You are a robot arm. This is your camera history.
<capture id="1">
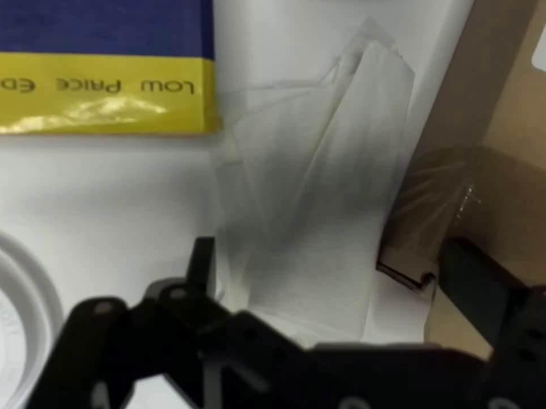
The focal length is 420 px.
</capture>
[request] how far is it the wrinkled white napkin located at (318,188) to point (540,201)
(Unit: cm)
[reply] 8.3
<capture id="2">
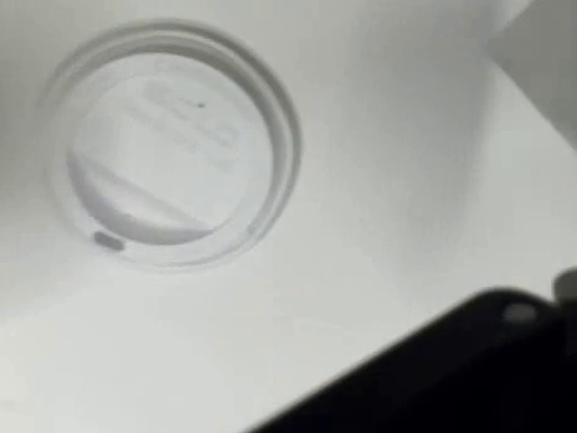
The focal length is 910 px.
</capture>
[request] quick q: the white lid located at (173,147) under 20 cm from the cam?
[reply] Nope.
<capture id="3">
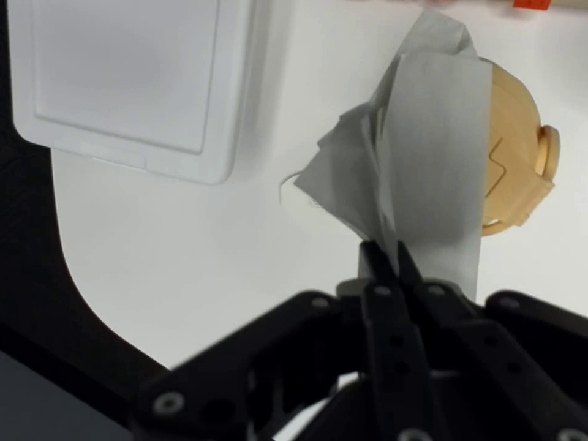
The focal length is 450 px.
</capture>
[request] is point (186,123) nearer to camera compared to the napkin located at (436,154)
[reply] Nope.
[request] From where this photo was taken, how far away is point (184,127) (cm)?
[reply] 35.5
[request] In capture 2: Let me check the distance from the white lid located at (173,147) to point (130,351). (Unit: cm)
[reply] 8.7
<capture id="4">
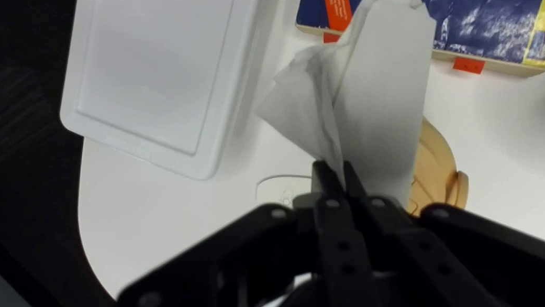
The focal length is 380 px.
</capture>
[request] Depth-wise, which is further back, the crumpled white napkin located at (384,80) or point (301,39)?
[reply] point (301,39)
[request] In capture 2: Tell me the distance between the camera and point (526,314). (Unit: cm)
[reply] 11.7
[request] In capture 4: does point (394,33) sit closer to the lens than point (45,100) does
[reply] Yep.
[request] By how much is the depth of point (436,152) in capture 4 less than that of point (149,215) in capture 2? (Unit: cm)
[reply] 11.5
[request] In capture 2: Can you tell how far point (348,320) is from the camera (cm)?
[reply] 36.4
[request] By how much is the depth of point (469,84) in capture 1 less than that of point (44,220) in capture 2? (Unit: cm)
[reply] 18.0
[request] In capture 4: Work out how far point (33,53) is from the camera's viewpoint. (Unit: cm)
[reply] 156.2
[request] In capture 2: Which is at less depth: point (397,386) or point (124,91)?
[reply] point (397,386)
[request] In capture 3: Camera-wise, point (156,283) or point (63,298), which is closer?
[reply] point (156,283)
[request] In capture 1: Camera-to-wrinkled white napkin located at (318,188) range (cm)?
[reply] 18.6
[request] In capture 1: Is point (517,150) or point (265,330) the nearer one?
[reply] point (265,330)
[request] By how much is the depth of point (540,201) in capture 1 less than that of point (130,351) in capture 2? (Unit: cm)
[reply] 20.6
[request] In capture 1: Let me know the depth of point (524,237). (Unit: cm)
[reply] 16.6
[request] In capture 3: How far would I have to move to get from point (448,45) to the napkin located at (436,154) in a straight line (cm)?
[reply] 4.4
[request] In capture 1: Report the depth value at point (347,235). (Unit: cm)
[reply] 19.0
